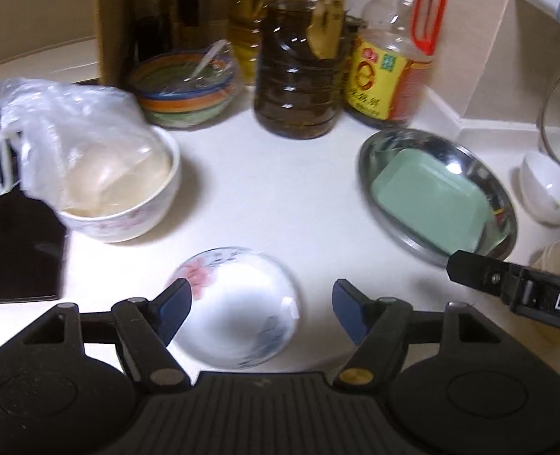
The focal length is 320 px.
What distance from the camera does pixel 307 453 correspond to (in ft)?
0.139

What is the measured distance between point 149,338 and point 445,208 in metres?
0.367

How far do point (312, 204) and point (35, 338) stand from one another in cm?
29.4

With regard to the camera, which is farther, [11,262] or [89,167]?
[11,262]

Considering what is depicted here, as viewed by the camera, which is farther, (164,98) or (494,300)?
(164,98)

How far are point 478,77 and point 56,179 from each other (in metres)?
0.487

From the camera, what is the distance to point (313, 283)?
280 millimetres

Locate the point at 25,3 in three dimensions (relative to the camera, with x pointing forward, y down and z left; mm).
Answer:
(351, -420, 483)

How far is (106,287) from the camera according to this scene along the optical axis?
251 millimetres

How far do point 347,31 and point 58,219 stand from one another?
39.3 cm

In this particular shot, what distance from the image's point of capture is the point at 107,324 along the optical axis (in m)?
0.085

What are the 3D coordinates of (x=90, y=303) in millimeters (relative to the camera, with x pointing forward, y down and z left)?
(239, 69, 163)

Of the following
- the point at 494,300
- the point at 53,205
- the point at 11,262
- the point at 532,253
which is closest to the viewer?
the point at 53,205

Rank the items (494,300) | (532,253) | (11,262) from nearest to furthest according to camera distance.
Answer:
(11,262), (494,300), (532,253)

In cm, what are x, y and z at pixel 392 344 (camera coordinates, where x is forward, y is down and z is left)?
(7.5, 3.0, -2.9)

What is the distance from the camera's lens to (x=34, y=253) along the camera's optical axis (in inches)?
9.92

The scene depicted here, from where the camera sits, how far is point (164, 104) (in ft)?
1.113

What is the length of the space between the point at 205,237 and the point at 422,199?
252 millimetres

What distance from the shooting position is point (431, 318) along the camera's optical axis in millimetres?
89

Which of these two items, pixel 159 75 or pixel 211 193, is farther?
pixel 159 75

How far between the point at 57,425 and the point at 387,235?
324mm

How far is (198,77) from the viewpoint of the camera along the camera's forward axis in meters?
0.341

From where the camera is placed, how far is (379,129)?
43.9cm
